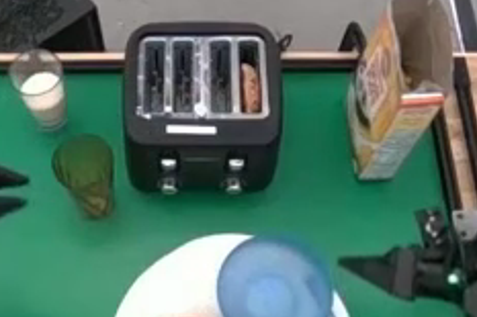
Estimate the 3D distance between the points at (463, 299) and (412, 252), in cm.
10.3
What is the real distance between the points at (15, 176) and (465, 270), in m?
0.530
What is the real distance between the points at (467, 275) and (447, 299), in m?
0.040
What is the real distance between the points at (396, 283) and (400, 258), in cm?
2.8
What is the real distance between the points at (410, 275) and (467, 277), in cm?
8.9
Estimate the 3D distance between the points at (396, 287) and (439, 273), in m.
0.080
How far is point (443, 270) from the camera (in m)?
0.769
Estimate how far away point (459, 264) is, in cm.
76.6
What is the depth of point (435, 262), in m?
0.778
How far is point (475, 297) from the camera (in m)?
0.686
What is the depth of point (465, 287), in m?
0.757
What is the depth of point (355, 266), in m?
0.820
